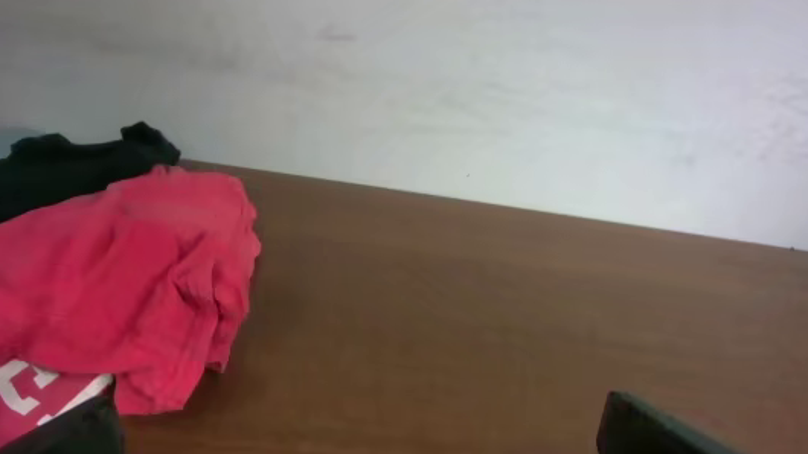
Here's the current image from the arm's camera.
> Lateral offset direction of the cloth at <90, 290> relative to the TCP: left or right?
Left.
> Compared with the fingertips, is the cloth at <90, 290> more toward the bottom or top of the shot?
Top.
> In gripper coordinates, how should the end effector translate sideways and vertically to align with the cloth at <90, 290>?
Left: 0.163 metres, down: 0.080 metres.
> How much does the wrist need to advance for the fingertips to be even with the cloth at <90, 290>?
0.180 metres.
